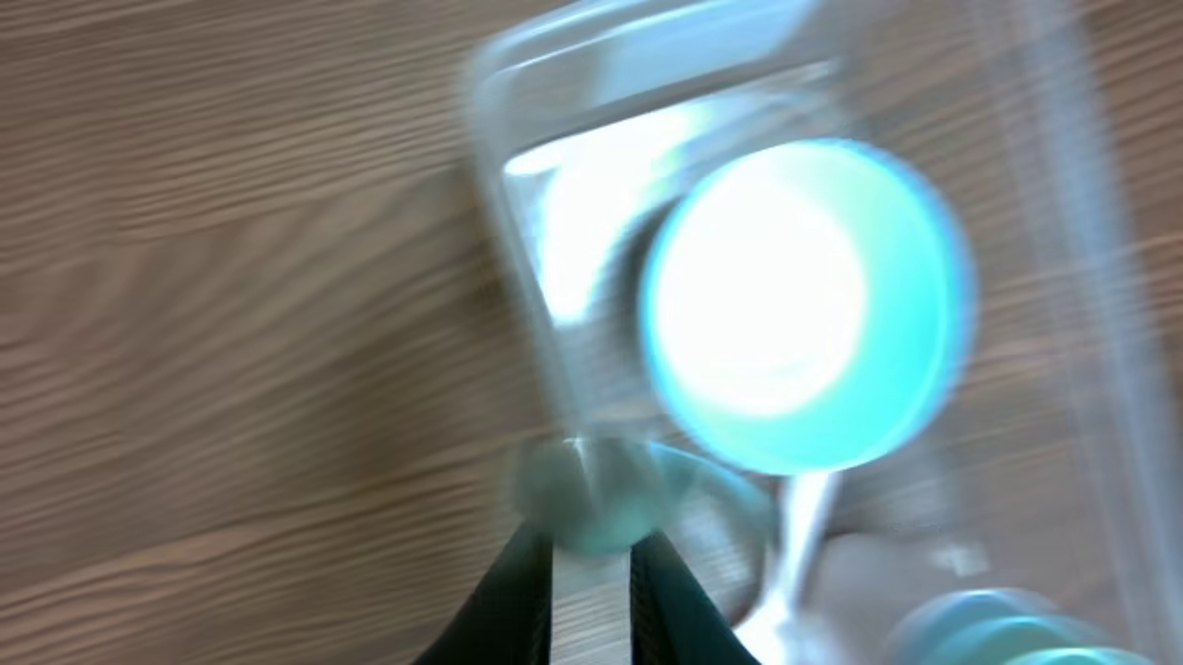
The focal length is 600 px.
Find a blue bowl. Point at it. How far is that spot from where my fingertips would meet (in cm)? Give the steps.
Where the fingertips would meet: pixel (588, 547), depth ≈ 9.5 cm
Blue bowl: pixel (806, 313), depth ≈ 26.2 cm
Ahead = object depth - fingertip depth = 26.2 - 9.5 = 16.7 cm
Right of the fingertips ≈ 9.4 cm
Down from the fingertips ≈ -4.3 cm
Total distance = √(ahead² + right² + down²) = √(16.7² + 9.4² + (-4.3)²) = 19.6 cm
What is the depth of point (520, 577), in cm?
7.4
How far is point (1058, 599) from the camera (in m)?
0.318
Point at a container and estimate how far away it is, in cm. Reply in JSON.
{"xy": [634, 91], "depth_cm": 25.8}
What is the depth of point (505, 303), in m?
0.266
